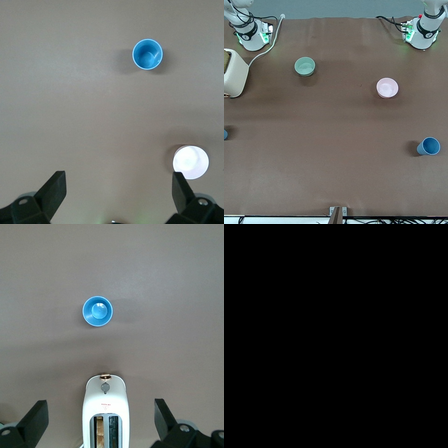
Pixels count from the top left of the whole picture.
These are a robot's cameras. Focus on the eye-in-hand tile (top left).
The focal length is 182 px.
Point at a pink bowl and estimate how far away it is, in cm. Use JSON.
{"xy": [191, 162], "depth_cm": 65.0}
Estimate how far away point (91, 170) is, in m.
0.680
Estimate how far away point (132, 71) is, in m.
0.614
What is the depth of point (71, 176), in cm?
68.7
